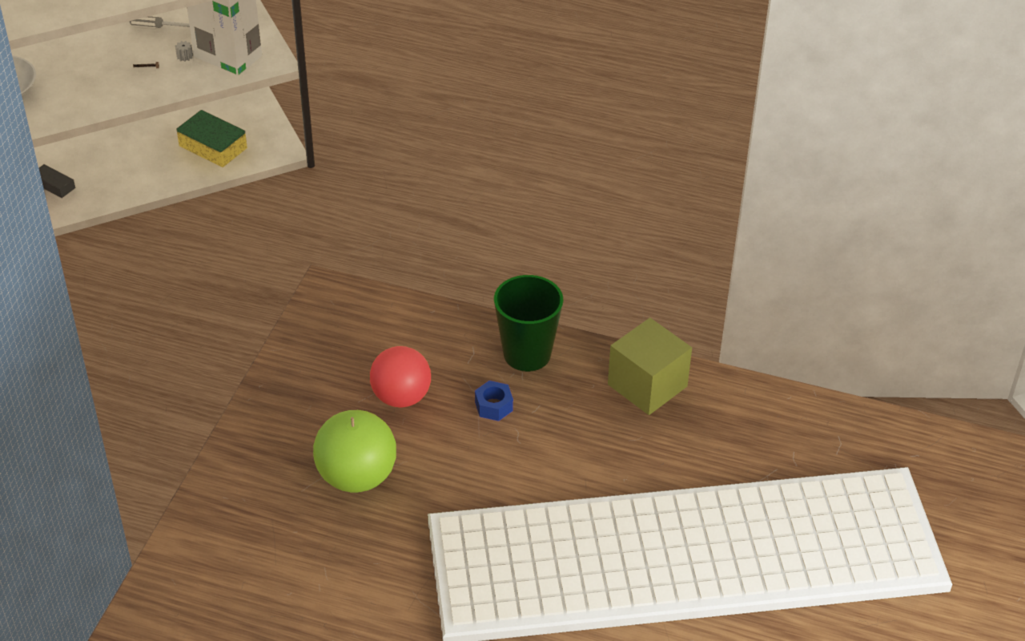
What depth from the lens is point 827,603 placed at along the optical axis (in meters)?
1.49

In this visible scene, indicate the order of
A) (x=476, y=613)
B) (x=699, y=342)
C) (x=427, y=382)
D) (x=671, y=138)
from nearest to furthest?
1. (x=476, y=613)
2. (x=427, y=382)
3. (x=699, y=342)
4. (x=671, y=138)

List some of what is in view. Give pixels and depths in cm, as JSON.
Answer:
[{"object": "ball", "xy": [399, 376], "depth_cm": 160.6}, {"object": "nut", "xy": [493, 393], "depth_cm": 165.0}]

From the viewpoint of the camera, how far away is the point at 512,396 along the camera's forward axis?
1.66 metres

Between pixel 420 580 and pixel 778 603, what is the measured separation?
0.30m

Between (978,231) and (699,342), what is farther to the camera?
(699,342)

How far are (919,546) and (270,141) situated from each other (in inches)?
70.40

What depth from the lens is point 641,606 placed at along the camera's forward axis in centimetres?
147.3

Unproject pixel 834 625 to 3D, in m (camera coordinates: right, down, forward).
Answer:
(0.270, 0.256, 1.479)

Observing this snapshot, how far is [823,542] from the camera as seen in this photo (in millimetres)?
1519

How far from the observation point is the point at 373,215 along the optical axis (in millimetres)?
2943

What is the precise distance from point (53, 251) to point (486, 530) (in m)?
0.66

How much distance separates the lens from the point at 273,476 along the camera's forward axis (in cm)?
158.6

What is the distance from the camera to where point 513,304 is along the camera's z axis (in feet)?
5.51

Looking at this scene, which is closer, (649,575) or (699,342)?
(649,575)

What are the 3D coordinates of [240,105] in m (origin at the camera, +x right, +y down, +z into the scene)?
(-0.481, -0.381, 3.120)

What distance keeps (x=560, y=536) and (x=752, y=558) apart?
6.51 inches

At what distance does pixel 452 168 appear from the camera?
303.0 centimetres
